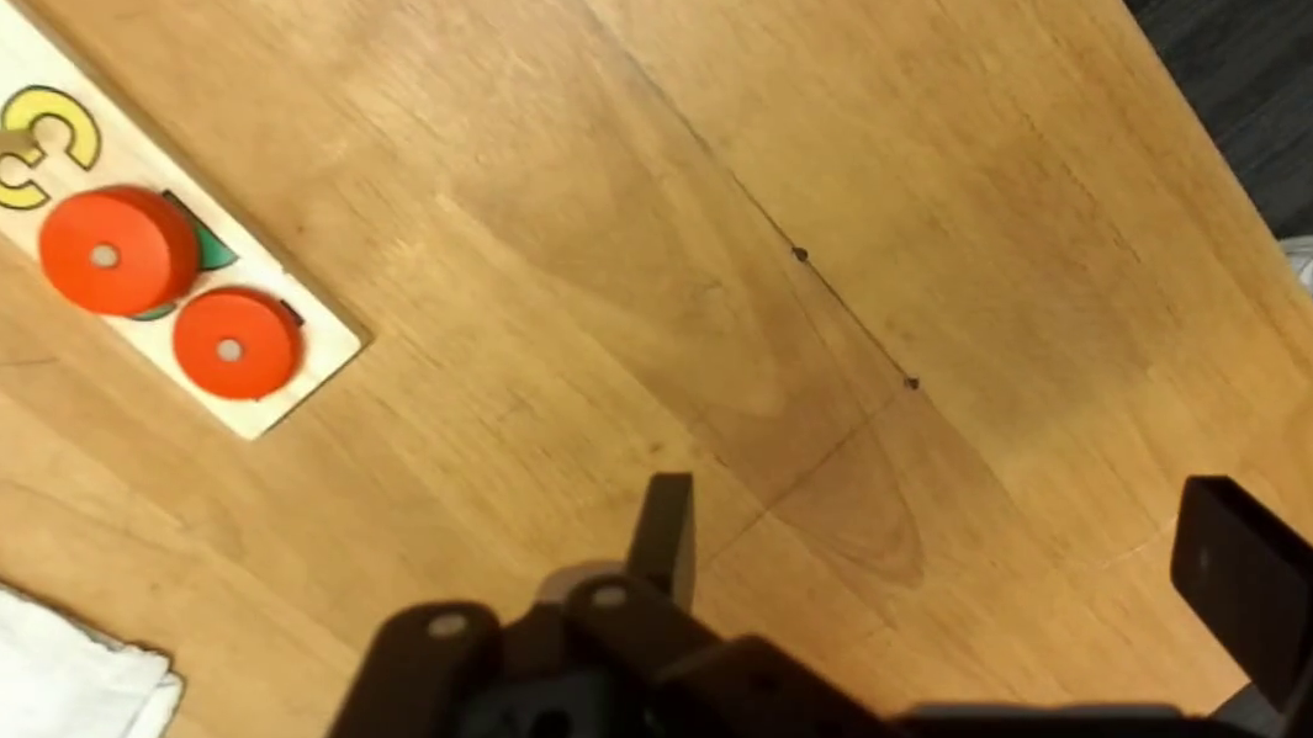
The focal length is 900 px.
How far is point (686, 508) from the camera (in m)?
0.139
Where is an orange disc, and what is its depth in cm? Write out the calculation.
Location: (120, 245)
Opposite edges: (105, 187), (133, 315)
Apparent span = sqrt((133 - 105)^2 + (315 - 187)^2) = 131 px
Physical span: about 3.7 cm
Distance from the camera = focal length * physical span / apparent span = 900 * 3.7 / 131 = 25.4 cm
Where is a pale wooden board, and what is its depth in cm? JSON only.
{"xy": [27, 64], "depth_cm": 26.8}
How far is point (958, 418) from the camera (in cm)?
34.5
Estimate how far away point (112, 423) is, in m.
0.309
